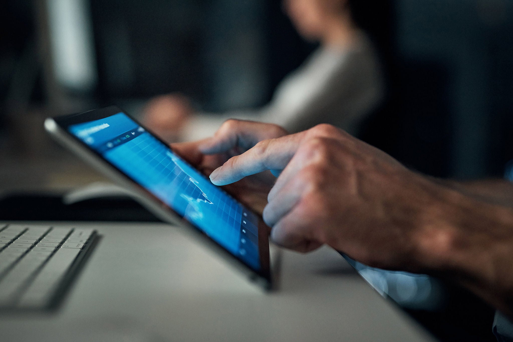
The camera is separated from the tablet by 38.1 cm.
